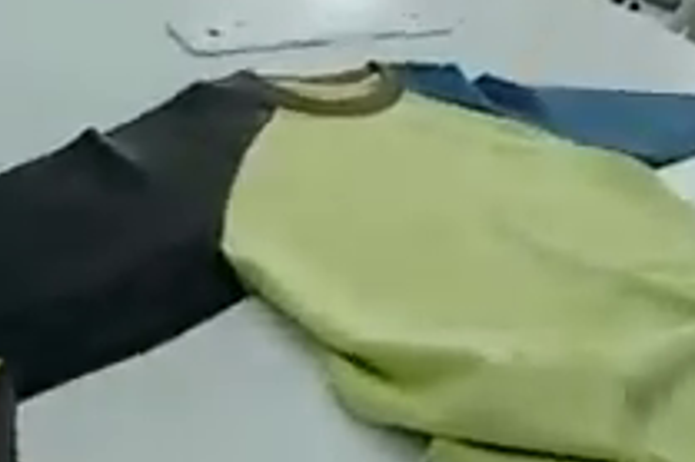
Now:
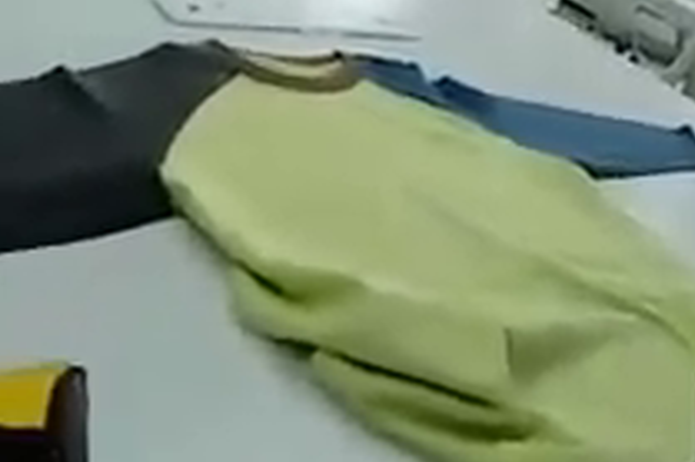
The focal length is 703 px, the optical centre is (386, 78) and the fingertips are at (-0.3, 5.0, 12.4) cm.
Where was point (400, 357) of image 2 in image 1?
[523, 432]
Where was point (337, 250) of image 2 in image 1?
[428, 311]
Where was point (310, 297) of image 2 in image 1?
[414, 375]
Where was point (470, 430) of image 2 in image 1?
out of view
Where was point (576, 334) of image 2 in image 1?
[676, 357]
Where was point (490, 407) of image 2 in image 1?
out of view
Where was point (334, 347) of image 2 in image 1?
[453, 432]
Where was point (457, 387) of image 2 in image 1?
[584, 453]
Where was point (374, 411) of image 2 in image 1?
out of view
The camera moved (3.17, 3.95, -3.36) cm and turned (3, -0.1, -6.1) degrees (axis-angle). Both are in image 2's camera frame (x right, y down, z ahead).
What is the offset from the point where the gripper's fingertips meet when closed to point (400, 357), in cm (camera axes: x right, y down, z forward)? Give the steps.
In image 1: (523, 432)
Lens distortion: too large to triangulate
Estimated depth ~ 26.2 cm
Right of the camera ~ 0.6 cm
Down from the camera ~ 11.0 cm
From the fingertips = (right, down, depth) - fingertips = (0.6, 11.0, 26.2) - (-0.3, 5.0, 12.4) = (0.9, 6.0, 13.8) cm
Between the fingers? no
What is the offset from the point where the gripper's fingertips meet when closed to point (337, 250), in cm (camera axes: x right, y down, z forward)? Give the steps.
In image 1: (428, 311)
Lens distortion: small
With the camera's turn undone = (428, 311) rotated by (-3, 0.1, 6.1) degrees = (403, 356)
Shift in y = 356 - 250 = 106 px
Pixels from centre = 356 - 78 = 278 px
Depth = (focal length * move down - pixels from centre * move ahead) / shift = (703 * 3.95 - 278 * (-3.36)) / 106 = (2776.85 - (-934.08)) / 106 = 3710.93 / 106 = 35.0 cm
Right of the camera ~ -2.5 cm
Down from the camera ~ 8.8 cm
From the fingertips = (right, down, depth) - fingertips = (-2.5, 8.8, 35.0) - (-0.3, 5.0, 12.4) = (-2.2, 3.8, 22.6) cm
Between the fingers? no
